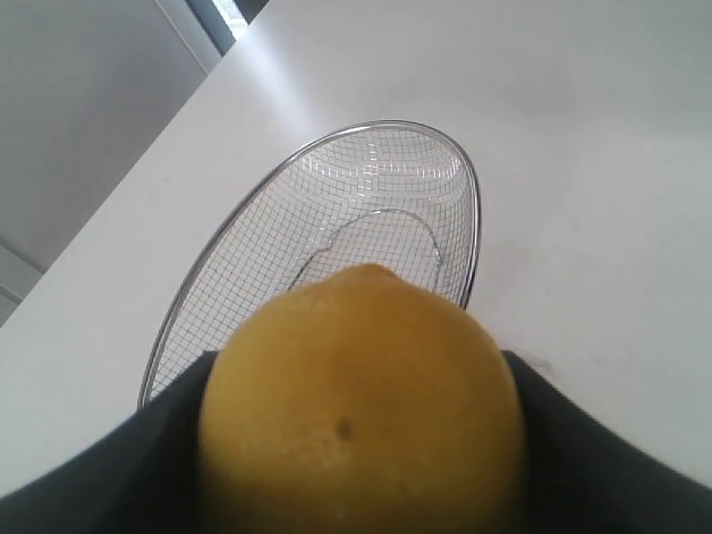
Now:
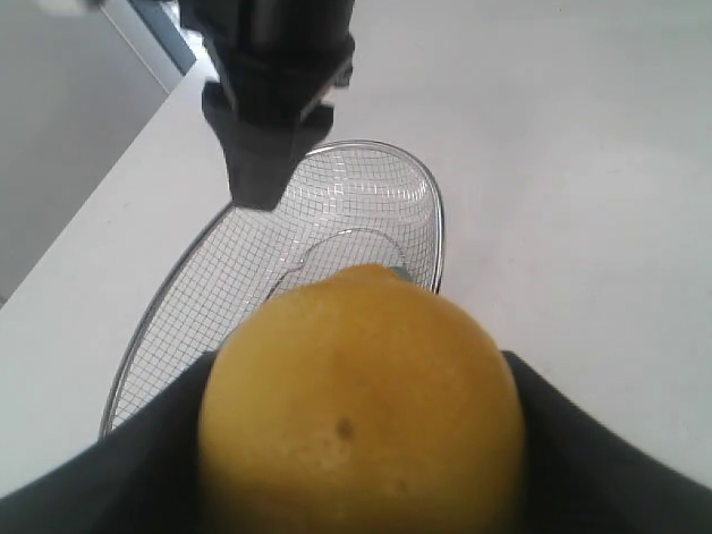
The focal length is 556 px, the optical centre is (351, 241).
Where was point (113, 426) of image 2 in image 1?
[148, 397]
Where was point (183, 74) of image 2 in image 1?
[222, 55]
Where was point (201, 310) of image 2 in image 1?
[232, 288]
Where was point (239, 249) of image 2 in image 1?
[269, 229]
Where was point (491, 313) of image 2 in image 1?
[521, 297]
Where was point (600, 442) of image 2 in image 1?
on the gripper
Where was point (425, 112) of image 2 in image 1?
[459, 92]
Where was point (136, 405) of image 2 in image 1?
[170, 378]
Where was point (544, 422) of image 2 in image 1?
on the gripper
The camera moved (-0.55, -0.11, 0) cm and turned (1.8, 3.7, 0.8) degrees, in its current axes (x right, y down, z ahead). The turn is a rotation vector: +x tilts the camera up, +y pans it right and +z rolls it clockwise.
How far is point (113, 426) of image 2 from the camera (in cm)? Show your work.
Same point in image 1: (148, 397)
Lens distortion: small
Without the rotation = (148, 397) rotated by (-1.8, -3.7, -0.8) degrees = (106, 424)
Parallax in x = 106 - 113 = -7 px, too small to triangulate
Estimated depth ≈ 37.6 cm
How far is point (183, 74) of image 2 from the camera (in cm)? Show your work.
Same point in image 1: (222, 55)
Lens distortion: small
Without the rotation = (222, 55) rotated by (-1.8, -3.7, -0.8) degrees = (183, 73)
Parallax in y = 73 - 74 = -1 px, too small to triangulate
Estimated depth ≈ 113.4 cm
